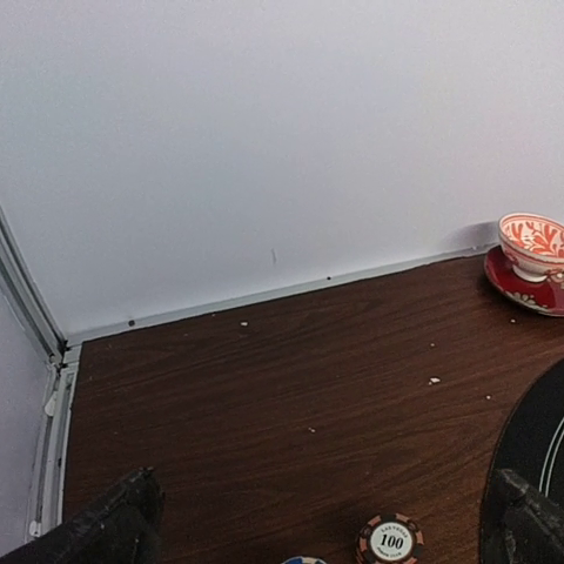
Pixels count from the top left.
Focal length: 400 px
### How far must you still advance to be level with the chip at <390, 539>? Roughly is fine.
approximately 7 cm

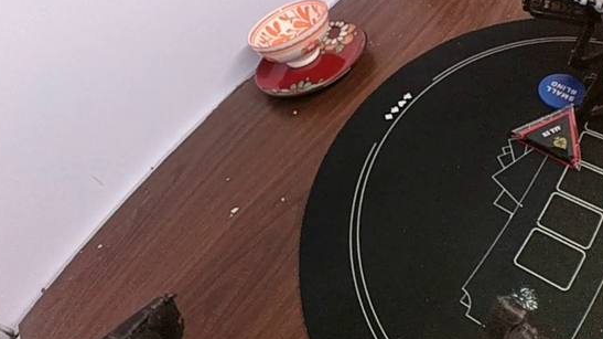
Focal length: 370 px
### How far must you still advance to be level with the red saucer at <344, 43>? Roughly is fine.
approximately 44 cm

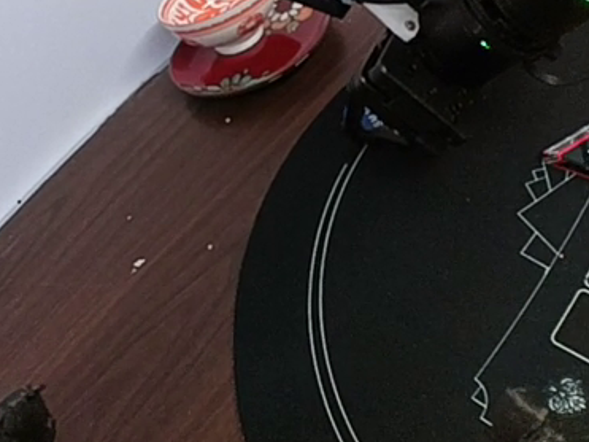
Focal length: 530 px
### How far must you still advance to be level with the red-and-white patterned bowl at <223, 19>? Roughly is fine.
approximately 37 cm

